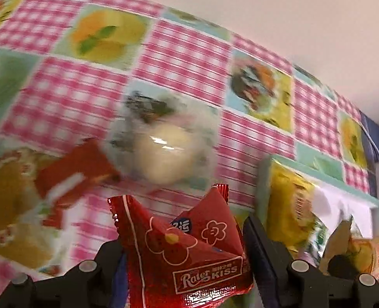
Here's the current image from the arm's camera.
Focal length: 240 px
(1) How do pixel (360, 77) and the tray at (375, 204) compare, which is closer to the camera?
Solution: That would be the tray at (375, 204).
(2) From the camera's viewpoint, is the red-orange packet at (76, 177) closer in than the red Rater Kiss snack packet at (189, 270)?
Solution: No.
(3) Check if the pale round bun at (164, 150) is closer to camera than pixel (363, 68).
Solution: Yes.
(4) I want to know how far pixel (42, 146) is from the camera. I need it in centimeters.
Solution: Looks like 22 cm.
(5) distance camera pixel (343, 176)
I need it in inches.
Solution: It's about 14 in away.
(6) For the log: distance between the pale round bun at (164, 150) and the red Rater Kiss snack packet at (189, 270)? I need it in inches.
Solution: About 6 in.
